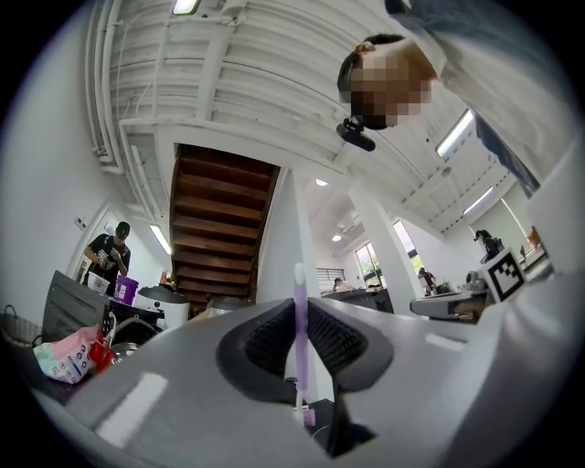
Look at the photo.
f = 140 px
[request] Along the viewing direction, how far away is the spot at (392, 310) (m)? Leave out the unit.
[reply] 1.040
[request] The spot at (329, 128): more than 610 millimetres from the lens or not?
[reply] yes
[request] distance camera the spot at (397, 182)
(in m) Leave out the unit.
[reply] 1.980
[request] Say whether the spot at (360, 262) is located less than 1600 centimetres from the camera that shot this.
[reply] yes
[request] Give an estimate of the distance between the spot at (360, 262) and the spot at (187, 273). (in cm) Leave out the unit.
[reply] 762.0
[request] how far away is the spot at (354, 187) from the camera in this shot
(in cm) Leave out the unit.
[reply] 168.8
